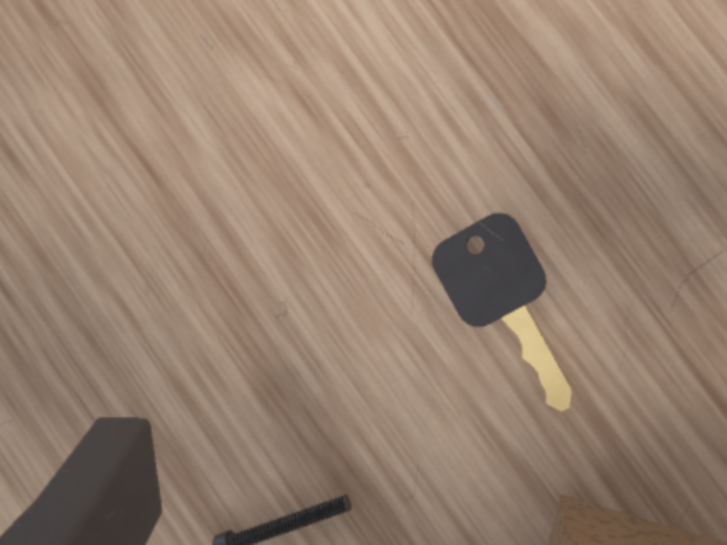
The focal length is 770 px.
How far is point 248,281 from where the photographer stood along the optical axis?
18.0cm

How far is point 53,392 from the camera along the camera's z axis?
19.2cm

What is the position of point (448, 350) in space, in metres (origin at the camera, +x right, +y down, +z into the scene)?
(0.019, 0.017, 0.170)

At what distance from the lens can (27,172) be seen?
19.2 cm

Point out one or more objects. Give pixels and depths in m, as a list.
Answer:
- bolt (278,527): 0.174 m
- key (500,291): 0.164 m

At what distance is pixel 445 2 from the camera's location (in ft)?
0.555

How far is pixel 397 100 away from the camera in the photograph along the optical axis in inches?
6.76

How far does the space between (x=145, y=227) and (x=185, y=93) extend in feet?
0.109

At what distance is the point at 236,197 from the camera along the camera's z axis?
0.181 metres

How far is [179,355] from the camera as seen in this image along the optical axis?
0.184m

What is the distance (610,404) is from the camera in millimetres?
162

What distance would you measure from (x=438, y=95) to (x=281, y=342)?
6.7 centimetres

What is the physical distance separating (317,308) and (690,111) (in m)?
0.092

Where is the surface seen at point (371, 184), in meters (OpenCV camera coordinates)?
(0.002, -0.020, 0.173)

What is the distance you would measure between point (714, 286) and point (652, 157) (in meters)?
0.031
